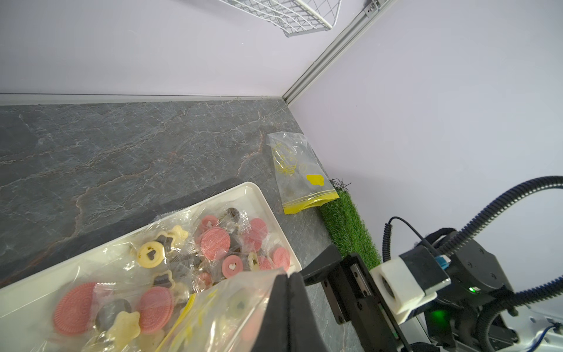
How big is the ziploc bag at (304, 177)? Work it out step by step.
True span ≈ 19.8 cm
Edge pixels: (292, 132), (312, 206)
Apparent span = √((312 − 292)² + (206 − 132)²) = 77 px
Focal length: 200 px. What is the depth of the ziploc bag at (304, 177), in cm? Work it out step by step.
Depth = focal length × true span / apparent span = 200 × 19.8 / 77 = 51.4 cm
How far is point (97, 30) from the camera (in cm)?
25.6
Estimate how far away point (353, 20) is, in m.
0.586
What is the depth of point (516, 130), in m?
0.496
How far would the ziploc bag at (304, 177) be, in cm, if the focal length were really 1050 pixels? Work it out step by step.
Depth = focal length × true span / apparent span = 1050 × 19.8 / 77 = 270.0 cm
